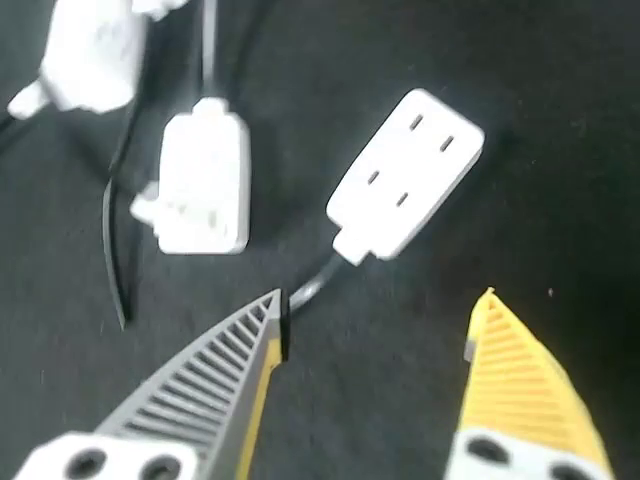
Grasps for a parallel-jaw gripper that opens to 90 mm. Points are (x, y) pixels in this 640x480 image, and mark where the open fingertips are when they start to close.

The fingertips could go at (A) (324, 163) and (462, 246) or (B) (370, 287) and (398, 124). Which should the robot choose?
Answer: A

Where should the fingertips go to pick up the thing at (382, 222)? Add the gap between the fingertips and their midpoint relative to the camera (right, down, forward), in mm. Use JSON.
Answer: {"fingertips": [[341, 145], [459, 237]], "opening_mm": 53, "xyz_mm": [31, -16, 161]}

